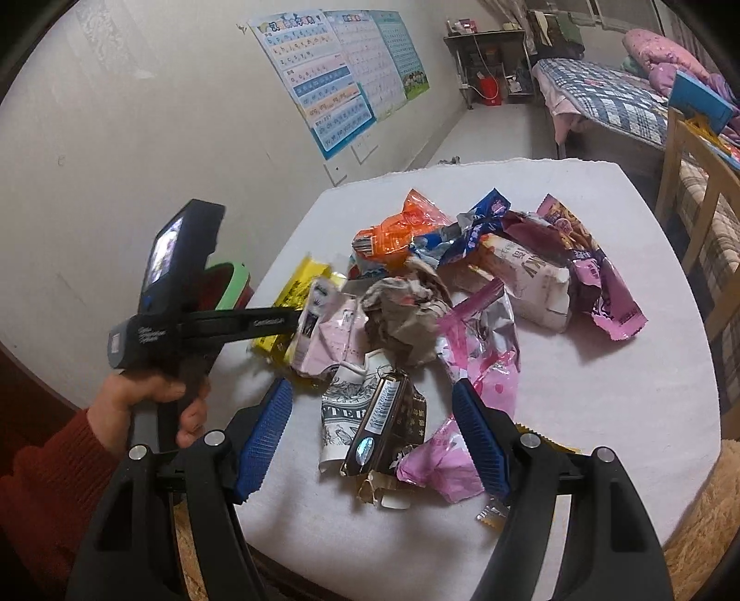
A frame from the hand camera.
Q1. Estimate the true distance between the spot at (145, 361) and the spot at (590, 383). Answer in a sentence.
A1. They're about 28.4 centimeters apart.

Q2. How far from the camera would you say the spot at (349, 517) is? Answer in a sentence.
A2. It's 16.2 centimeters away.

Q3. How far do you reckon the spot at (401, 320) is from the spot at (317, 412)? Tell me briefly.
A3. About 11.2 centimeters apart.

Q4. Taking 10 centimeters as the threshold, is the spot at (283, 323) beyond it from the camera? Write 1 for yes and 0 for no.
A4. 1

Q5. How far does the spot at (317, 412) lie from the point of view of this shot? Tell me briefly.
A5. About 22.6 centimeters from the camera.

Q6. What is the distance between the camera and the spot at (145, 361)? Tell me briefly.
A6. Around 11.8 centimeters.

